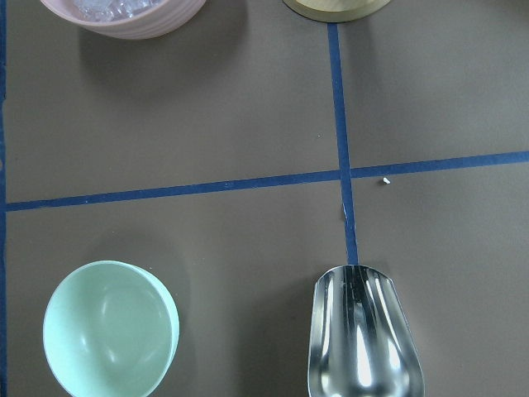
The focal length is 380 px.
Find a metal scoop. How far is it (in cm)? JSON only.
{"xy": [362, 355], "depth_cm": 33.9}
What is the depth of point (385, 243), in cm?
37.0
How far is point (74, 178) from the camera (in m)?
0.438
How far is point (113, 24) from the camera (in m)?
0.354
